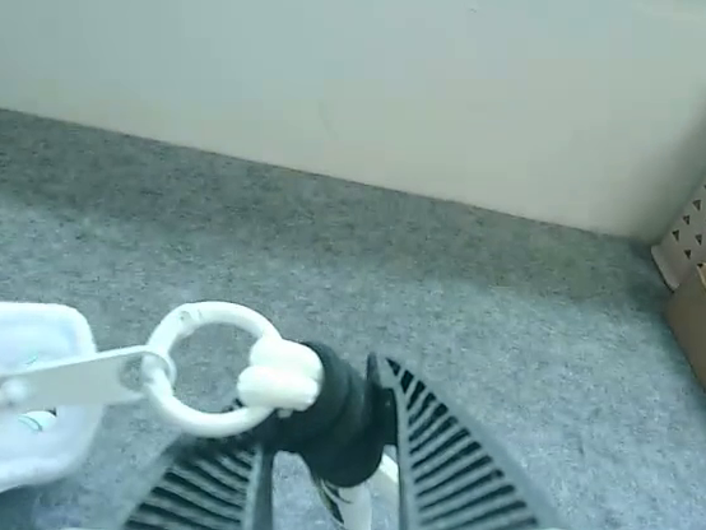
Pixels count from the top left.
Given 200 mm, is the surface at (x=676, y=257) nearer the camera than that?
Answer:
No
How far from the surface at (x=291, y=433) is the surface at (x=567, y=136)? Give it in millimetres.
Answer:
491 mm
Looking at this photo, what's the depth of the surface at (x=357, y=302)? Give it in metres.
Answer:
0.416 m
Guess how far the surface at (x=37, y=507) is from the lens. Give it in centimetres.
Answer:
27.1 cm
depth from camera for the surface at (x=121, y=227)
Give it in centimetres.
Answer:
42.1 cm
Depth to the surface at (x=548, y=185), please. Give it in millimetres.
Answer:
557 mm
